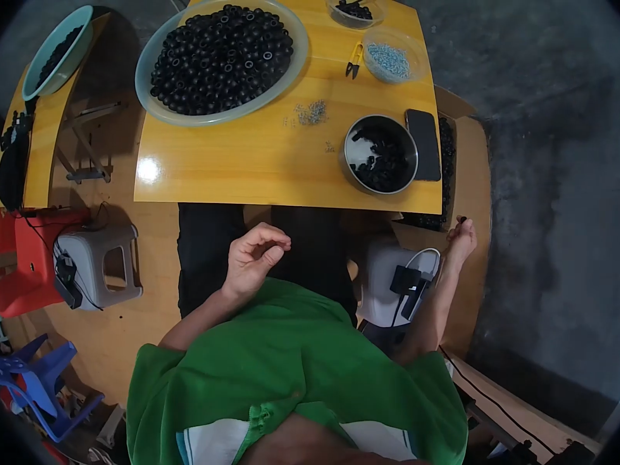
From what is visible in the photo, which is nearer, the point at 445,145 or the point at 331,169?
the point at 331,169

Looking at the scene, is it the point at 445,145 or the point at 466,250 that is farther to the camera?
the point at 445,145

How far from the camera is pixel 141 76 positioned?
253 millimetres

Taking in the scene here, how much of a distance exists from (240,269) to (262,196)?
0.426 ft

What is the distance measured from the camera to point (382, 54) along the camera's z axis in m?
0.38

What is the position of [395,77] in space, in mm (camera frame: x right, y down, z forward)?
(171, -310, 382)

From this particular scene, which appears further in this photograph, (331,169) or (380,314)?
(380,314)

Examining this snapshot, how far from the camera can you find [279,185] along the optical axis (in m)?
0.38

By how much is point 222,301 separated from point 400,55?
0.58 metres

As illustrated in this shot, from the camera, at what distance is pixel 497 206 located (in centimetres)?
97.1

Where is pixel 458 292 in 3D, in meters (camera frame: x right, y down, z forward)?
(0.865, 0.364, 1.169)

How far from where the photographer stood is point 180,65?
0.27 m

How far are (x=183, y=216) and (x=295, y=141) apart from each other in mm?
304

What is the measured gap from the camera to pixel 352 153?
1.304ft

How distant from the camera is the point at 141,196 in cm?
34.4

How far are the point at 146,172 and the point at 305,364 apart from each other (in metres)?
0.40

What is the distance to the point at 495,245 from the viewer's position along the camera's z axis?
984 mm

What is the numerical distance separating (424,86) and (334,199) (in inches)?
13.09

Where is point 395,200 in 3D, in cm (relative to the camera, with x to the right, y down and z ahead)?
(15.5, -5.7, 41.4)

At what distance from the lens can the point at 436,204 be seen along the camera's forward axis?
1.414ft

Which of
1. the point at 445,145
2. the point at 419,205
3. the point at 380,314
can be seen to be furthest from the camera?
the point at 445,145

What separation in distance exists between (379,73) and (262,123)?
24.8 centimetres

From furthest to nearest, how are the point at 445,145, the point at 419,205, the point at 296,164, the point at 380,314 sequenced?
the point at 445,145 → the point at 380,314 → the point at 419,205 → the point at 296,164
